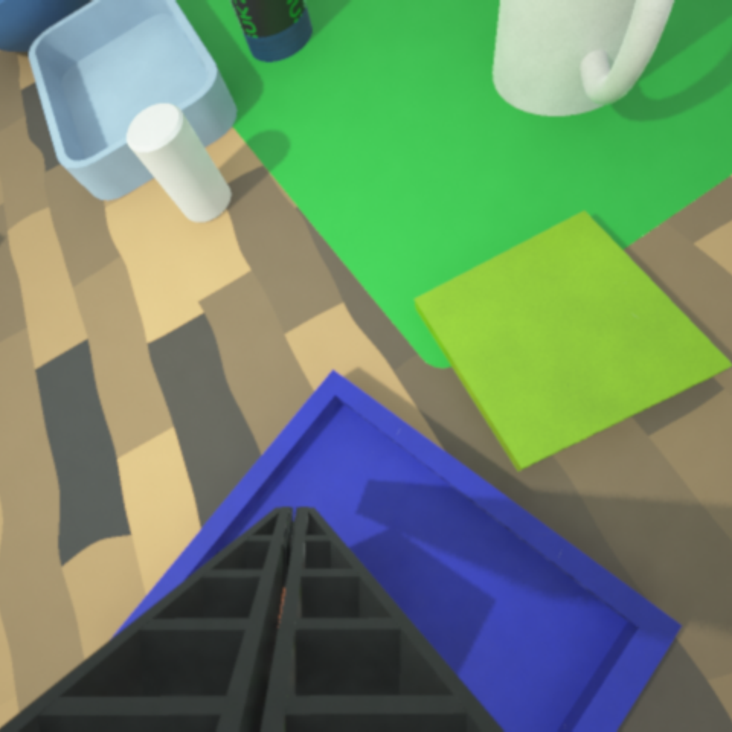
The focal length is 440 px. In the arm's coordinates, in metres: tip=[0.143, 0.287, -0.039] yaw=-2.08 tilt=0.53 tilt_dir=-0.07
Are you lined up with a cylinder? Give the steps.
Cylinder: pixel (179, 162)
Going straight down, the gripper lands at: (319, 525)
Gap right in the picture ~ -0.058 m
Gap up in the picture ~ 0.158 m
Picture right, in the arm's axes = (cos(yaw), sin(yaw)) = (cos(-2.08), sin(-2.08)) = (-0.487, -0.873)
Picture up, in the arm's axes = (-sin(yaw), cos(yaw)) = (0.873, -0.487)
Move = gap right * picture right + gap up * picture up = -0.058 * (-0.487, -0.873) + 0.158 * (0.873, -0.487) = (0.166, -0.026) m
New position = tip + move = (0.143, 0.287) + (0.166, -0.026) = (0.309, 0.261) m
Length of the move = sqrt(0.166**2 + (-0.026)**2) = 0.168 m
Lined up (within 0.02 m)? 0.168 >= 0.02, so no
